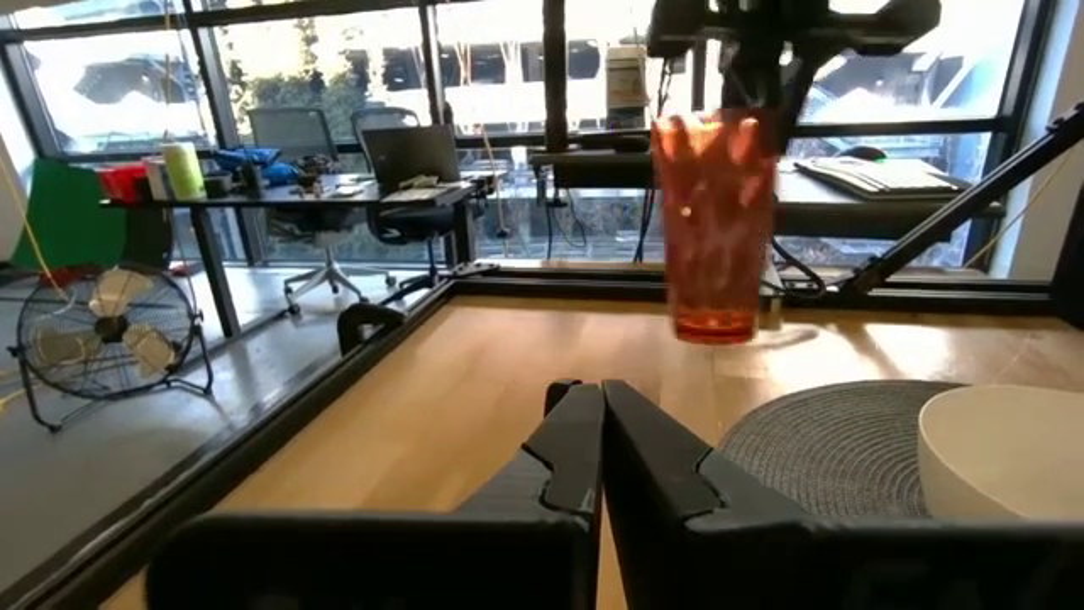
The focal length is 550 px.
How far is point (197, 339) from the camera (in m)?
2.54
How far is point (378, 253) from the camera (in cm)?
357.0
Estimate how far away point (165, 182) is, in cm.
224.6
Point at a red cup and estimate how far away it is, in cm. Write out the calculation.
Pixel: (713, 149)
Opposite edges: (711, 115), (732, 343)
Apparent size = sqrt((732 - 711)^2 + (343 - 115)^2) = 229 px
Actual size ≈ 16.0 cm
Depth = focal length * actual size / apparent size = 550 * 16.0 / 229 = 38.4 cm
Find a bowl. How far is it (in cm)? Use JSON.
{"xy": [1000, 431], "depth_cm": 33.7}
